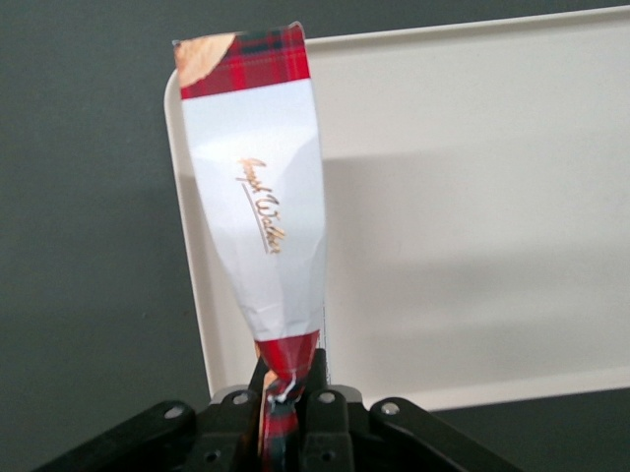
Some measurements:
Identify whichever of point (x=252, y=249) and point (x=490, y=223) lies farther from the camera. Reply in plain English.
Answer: Point (x=490, y=223) is the more distant one.
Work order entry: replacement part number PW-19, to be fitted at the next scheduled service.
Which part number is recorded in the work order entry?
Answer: PW-19
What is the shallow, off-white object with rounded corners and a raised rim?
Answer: A tray
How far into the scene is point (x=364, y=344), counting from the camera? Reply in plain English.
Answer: It's 28.2cm away.
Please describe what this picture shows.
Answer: A black gripper holds a white package with red tartan ends and gold script above a shallow off-white tray.
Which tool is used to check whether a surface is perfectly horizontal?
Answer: A spirit level
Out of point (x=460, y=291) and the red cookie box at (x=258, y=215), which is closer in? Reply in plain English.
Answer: The red cookie box at (x=258, y=215) is the nearer one.
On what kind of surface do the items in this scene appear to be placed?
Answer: They are on a plain, dark grey-green surface.
